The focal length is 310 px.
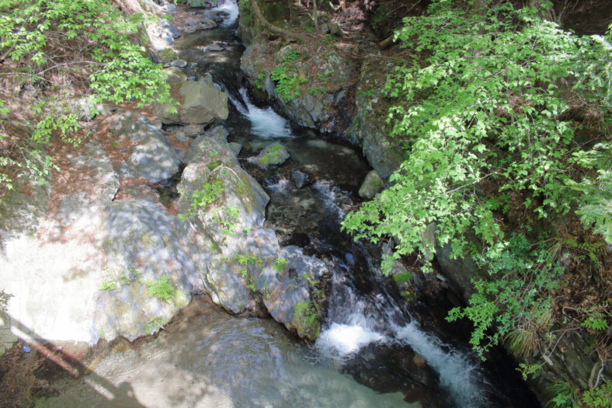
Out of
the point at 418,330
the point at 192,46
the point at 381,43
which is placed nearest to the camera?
the point at 418,330

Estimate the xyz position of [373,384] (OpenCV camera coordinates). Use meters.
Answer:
(1.07, 2.84, 4.91)

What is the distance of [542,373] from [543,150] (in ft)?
10.4

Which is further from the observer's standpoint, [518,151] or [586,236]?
[518,151]

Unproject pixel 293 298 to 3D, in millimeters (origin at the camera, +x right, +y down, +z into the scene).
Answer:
(-222, 1712, 5645)

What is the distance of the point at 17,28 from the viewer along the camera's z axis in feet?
16.9

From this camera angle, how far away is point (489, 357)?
17.3ft

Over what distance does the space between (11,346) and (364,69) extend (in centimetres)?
1080

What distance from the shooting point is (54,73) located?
7.49m

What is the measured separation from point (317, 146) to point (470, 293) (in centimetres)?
620

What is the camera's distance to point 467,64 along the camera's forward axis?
418 centimetres

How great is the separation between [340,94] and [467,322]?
791 centimetres

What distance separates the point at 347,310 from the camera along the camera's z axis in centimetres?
584

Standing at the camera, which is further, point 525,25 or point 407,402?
point 525,25

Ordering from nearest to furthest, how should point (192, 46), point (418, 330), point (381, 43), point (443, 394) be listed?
1. point (443, 394)
2. point (418, 330)
3. point (381, 43)
4. point (192, 46)

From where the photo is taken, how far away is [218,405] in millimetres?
4414

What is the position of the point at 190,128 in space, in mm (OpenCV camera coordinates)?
(-3393, -2238, 9180)

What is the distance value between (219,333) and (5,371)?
2.95m

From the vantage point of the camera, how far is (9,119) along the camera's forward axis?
20.1 feet

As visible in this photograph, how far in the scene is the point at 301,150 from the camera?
32.2ft

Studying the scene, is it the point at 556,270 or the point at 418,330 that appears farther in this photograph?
the point at 418,330

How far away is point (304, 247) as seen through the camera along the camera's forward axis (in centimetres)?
677

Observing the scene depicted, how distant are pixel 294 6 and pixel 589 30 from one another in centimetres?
1012
